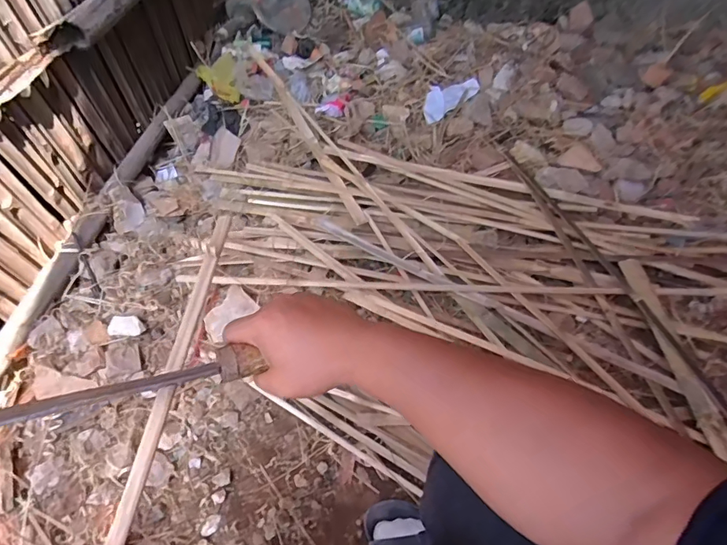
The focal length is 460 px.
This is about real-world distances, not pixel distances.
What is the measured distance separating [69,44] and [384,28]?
870 mm

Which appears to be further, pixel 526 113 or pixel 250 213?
pixel 526 113

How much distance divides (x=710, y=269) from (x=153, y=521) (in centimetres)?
109.1

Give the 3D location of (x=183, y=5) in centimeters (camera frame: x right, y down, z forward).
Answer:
(-49.6, -73.3, 122.6)

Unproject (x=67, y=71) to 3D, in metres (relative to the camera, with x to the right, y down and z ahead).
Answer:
(-0.600, -0.407, 0.885)

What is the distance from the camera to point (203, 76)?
1272mm

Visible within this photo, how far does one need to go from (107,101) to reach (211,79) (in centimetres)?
32.3

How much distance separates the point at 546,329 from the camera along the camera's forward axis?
82.8 centimetres

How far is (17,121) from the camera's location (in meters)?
0.789

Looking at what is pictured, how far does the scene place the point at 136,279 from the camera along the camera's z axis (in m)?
0.889

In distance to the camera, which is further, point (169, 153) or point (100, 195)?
point (169, 153)

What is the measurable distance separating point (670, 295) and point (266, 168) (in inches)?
33.46

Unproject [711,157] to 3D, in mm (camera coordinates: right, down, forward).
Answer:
(800, -265, 1113)

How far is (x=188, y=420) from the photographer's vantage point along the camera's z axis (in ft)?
2.561

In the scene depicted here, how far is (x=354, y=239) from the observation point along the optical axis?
2.951 feet

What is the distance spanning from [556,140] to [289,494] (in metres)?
0.971

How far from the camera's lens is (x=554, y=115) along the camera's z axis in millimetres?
1193

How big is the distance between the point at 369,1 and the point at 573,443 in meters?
1.467

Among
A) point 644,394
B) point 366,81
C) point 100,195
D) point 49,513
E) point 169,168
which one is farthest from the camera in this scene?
point 366,81

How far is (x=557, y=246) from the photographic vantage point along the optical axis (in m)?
0.917

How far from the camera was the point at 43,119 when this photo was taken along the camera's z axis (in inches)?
33.31

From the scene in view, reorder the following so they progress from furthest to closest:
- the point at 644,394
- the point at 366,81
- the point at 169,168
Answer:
the point at 366,81 → the point at 169,168 → the point at 644,394

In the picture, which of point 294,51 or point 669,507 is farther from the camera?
point 294,51
